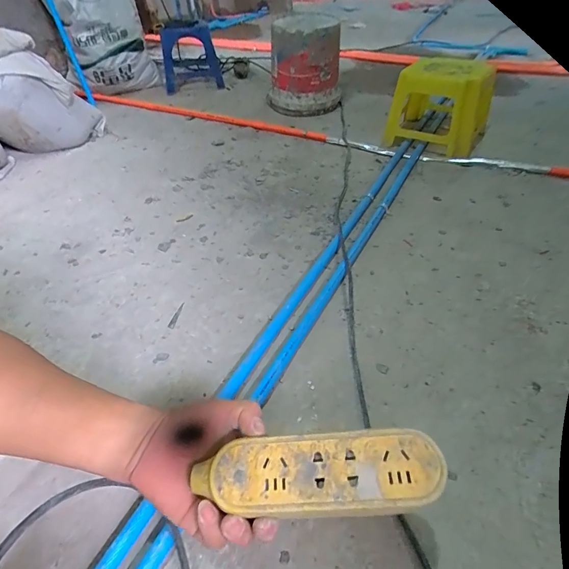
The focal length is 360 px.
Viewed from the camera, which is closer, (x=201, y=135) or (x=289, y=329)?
(x=289, y=329)

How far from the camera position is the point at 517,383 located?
0.54 m

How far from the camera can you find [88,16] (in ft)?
4.19

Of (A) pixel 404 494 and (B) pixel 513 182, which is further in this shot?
(B) pixel 513 182

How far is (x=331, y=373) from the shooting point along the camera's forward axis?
0.55m

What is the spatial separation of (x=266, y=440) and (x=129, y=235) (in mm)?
709

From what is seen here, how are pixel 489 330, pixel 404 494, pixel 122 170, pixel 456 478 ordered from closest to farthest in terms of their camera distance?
pixel 404 494 < pixel 456 478 < pixel 489 330 < pixel 122 170

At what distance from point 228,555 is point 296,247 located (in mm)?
560

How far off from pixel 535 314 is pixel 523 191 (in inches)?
16.84

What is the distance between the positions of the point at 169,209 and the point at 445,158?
80.8 cm

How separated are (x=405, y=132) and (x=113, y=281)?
2.998 feet

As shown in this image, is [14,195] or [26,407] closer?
[26,407]

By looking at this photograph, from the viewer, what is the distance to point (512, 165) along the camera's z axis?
1.00 metres

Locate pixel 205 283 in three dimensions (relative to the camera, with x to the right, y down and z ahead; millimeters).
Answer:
(-160, -3, 729)

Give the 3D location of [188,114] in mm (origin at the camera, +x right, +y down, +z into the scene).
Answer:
(-362, -638, 1360)

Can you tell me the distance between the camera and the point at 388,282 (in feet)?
2.33

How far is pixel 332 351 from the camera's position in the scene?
0.58 m

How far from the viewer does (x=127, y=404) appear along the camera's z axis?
1.037 feet

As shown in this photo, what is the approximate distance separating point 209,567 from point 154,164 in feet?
3.33

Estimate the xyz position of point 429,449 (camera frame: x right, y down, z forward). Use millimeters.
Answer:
(106, 121, 265)

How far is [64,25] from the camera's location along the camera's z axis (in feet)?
4.24

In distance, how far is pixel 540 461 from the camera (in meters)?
0.45

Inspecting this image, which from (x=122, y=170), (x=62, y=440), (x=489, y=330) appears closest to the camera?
(x=62, y=440)
